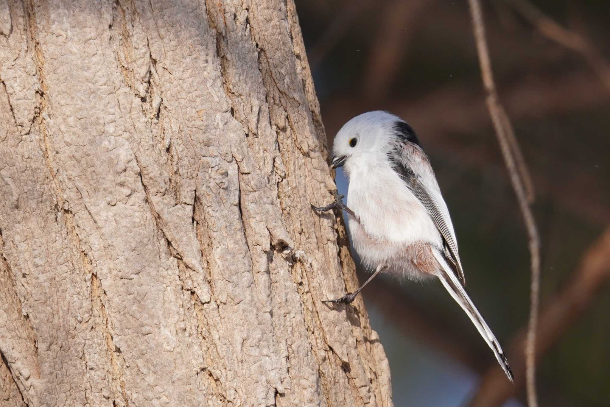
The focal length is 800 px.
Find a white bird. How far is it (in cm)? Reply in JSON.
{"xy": [399, 212], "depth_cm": 33.5}
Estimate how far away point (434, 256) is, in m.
0.335
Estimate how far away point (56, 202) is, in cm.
25.3
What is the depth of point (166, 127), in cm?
26.0
